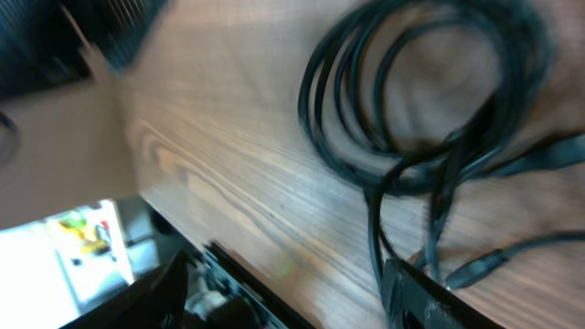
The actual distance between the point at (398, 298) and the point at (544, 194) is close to 14.0 centimeters.
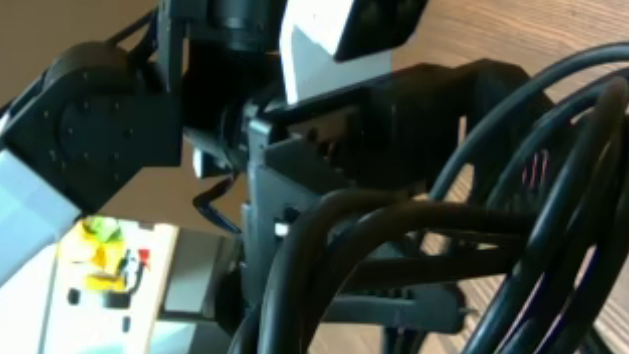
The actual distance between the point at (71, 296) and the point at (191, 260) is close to 50.5 centimeters.
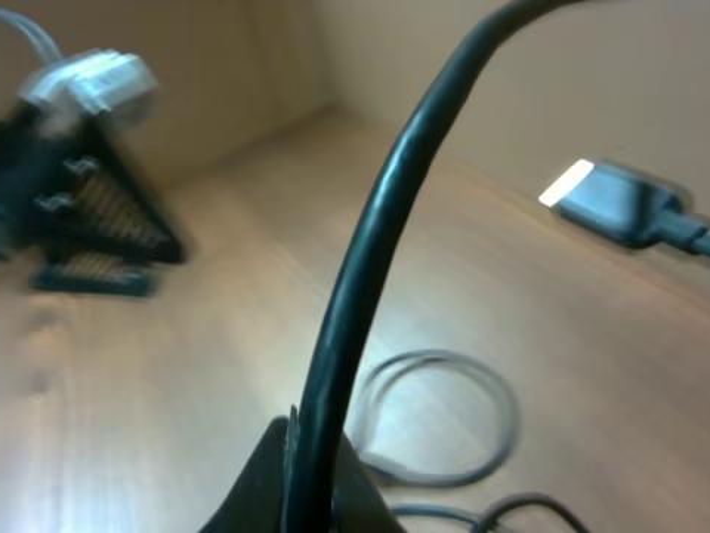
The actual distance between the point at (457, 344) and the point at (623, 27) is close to 29.6 centimeters.
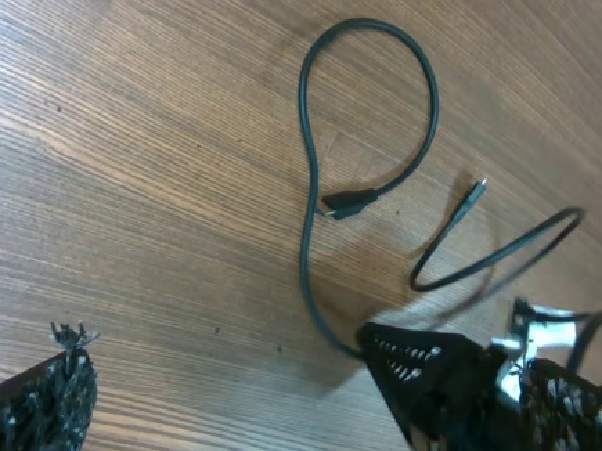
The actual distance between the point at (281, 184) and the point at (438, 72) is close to 16.1 centimeters.
